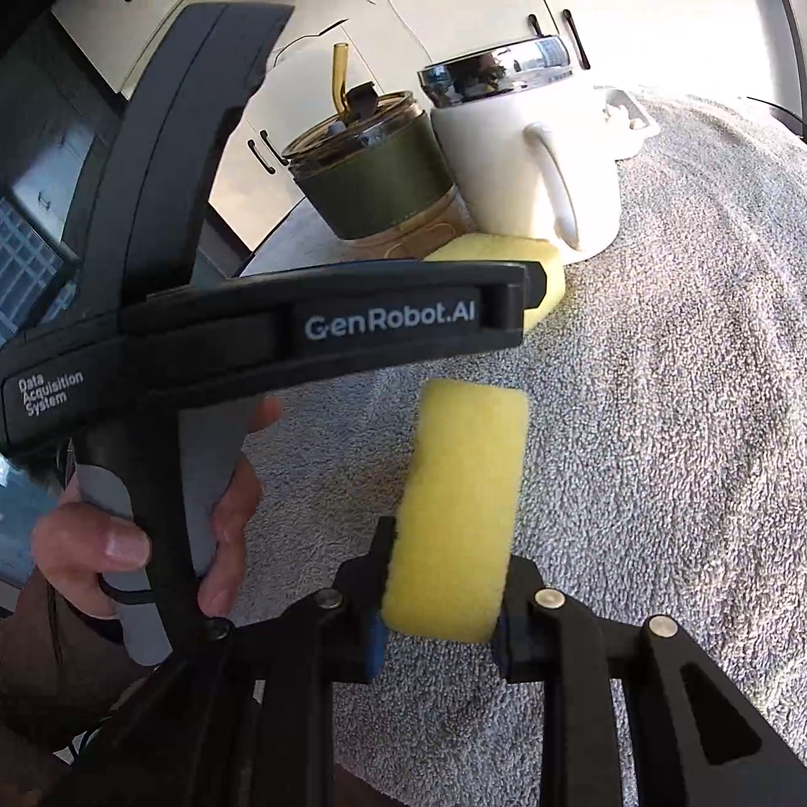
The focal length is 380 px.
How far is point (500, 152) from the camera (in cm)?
13.7
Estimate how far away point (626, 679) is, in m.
0.062
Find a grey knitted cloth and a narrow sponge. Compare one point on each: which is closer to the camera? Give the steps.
Grey knitted cloth: at (725, 382), depth: about 11.0 cm
Narrow sponge: at (457, 514), depth: about 7.9 cm
Depths: 7.9 < 11.0
Closer: narrow sponge
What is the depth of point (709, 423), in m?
0.107
